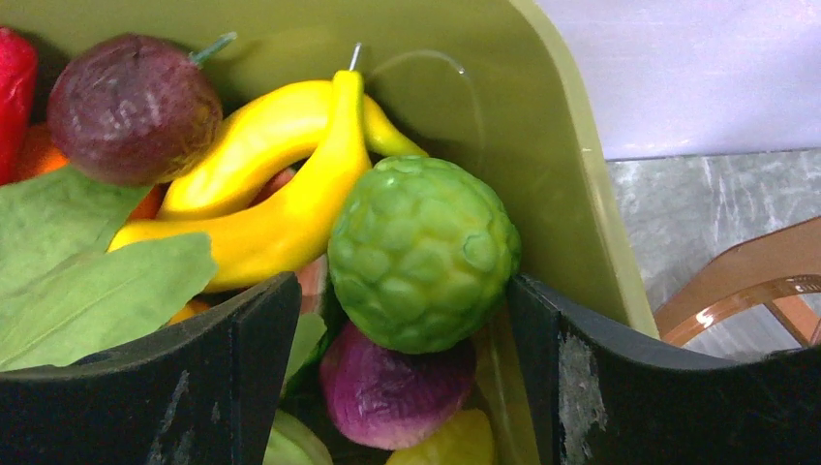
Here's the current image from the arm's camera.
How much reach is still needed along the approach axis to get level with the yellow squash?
4.7 centimetres

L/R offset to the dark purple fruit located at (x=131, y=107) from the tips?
left 10.0 centimetres

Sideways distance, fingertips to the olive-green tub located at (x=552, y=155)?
right 5.1 centimetres

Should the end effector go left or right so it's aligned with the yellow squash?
left

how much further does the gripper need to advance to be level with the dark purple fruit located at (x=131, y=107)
5.1 centimetres

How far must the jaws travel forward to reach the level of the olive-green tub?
2.9 centimetres

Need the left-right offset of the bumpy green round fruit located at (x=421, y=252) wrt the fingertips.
right 0.7 centimetres

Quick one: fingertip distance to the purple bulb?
5.2 centimetres

